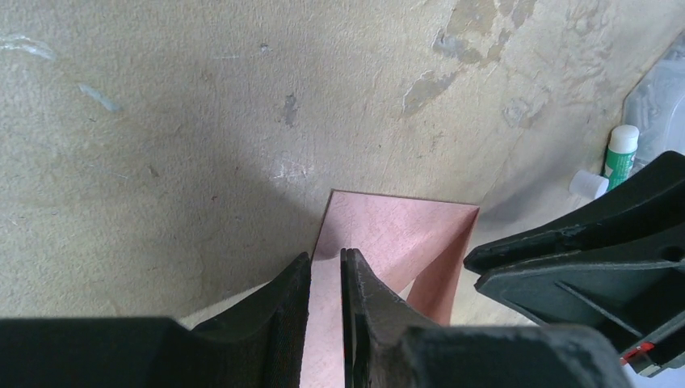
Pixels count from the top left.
Do I correct left or right to get aligned with the small white cylindrical cap near column 626, row 132? Answer: right
What distance along the pointing axis separates the jaws from the small white cylindrical cap near column 626, row 132? Use centimeters. Answer: 14.5 cm
